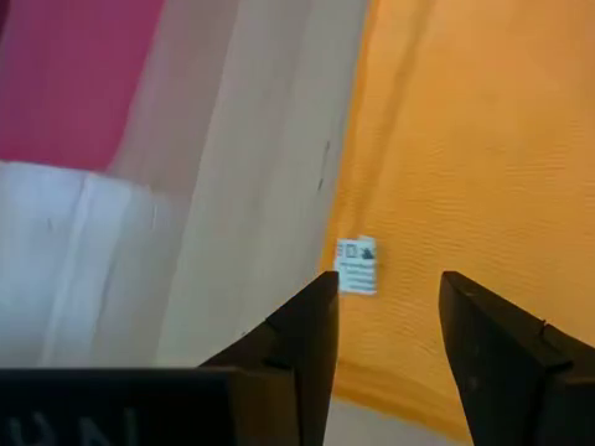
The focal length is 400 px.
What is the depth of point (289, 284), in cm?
17.6
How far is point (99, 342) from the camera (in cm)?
21.8
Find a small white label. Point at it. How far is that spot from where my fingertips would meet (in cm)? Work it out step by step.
Where the fingertips would meet: pixel (387, 297), depth ≈ 11.0 cm
Small white label: pixel (356, 268), depth ≈ 16.3 cm
Ahead = object depth - fingertip depth = 16.3 - 11.0 = 5.3 cm
Right of the fingertips ≈ -0.8 cm
Down from the fingertips ≈ -0.2 cm
Distance = √(ahead² + right² + down²) = √(5.3² + (-0.8)² + (-0.2)²) = 5.4 cm
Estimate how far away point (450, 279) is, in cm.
10.1
